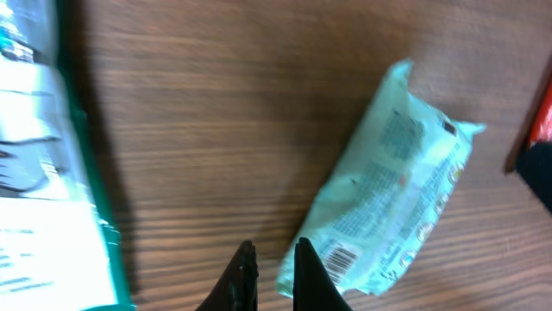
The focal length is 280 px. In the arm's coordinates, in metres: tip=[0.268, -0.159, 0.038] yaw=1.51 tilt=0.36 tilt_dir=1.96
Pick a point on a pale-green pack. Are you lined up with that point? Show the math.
Pale-green pack: pixel (382, 198)
Spot straight below the gripper: (241, 193)
Offset right in the picture ≈ 0.066 m
Offset up in the picture ≈ -0.001 m
Picture right, in the arm's axes = (cos(yaw), sin(yaw)) = (cos(1.51), sin(1.51)) = (0.061, 0.998)
Picture up, in the arm's axes = (-sin(yaw), cos(yaw)) = (-0.998, 0.061)
Move = offset right * picture right + offset up * picture up = 0.066 * (0.061, 0.998) + (-0.001) * (-0.998, 0.061) = (0.005, 0.066) m
New position = tip + move = (0.268, -0.159) + (0.005, 0.066) = (0.273, -0.093) m
Distance to move = sqrt(0.005^2 + 0.066^2) = 0.066 m
Lined up (within 0.02 m)? 0.066 >= 0.02, so no
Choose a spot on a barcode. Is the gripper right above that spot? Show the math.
Barcode: pixel (340, 260)
Spot straight below the gripper: (241, 193)
Offset right in the picture ≈ 0.048 m
Offset up in the picture ≈ -0.037 m
Picture right, in the arm's axes = (cos(yaw), sin(yaw)) = (cos(1.51), sin(1.51)) = (0.061, 0.998)
Picture up, in the arm's axes = (-sin(yaw), cos(yaw)) = (-0.998, 0.061)
Move = offset right * picture right + offset up * picture up = 0.048 * (0.061, 0.998) + (-0.037) * (-0.998, 0.061) = (0.040, 0.046) m
New position = tip + move = (0.268, -0.159) + (0.040, 0.046) = (0.308, -0.113) m
Distance to move = sqrt(0.040^2 + 0.046^2) = 0.061 m
Lined up (within 0.02 m)? 0.061 >= 0.02, so no
